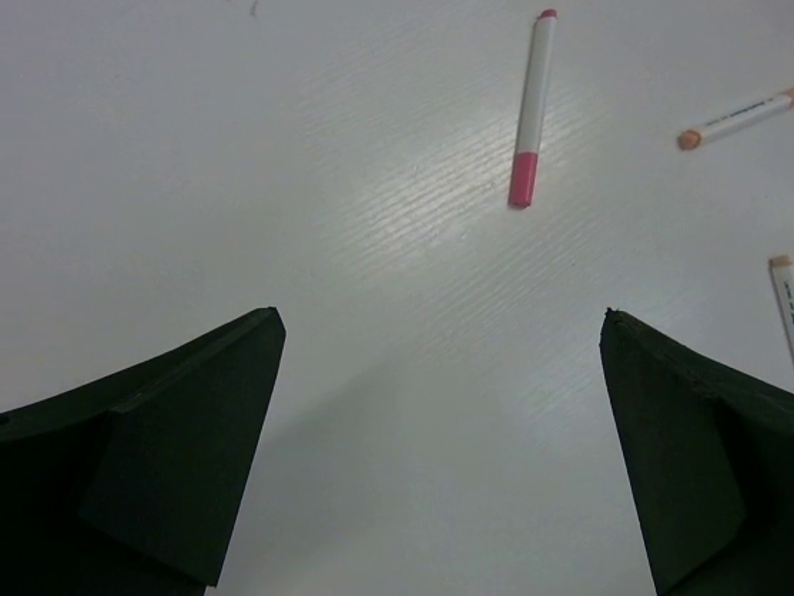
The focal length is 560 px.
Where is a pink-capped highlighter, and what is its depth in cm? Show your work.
Pixel: (546, 24)
Opposite edges: (519, 207), (547, 11)
Size in the image = √((547 − 519)² + (207 − 11)²) = 198 px
Real size ≈ 12.3 cm
Distance from the camera = focal length × real size ÷ size in the image = 560 × 12.3 ÷ 198 = 34.8 cm
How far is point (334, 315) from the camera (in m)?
0.294
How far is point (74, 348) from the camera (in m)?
0.258
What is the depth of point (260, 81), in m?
0.293
